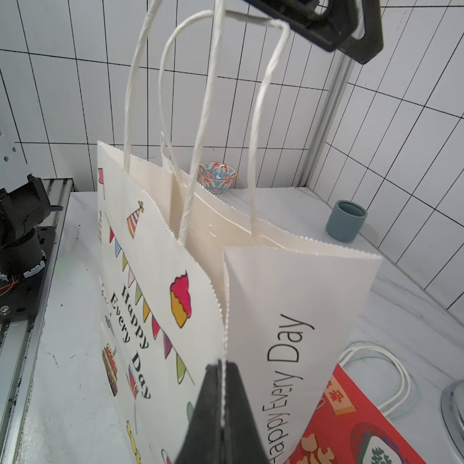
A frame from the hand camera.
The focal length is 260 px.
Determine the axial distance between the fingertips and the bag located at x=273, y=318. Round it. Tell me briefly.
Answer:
The gripper's remaining advance to be level with the bag located at x=273, y=318 is 3 centimeters.
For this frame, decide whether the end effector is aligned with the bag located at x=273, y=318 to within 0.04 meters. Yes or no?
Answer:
Yes.
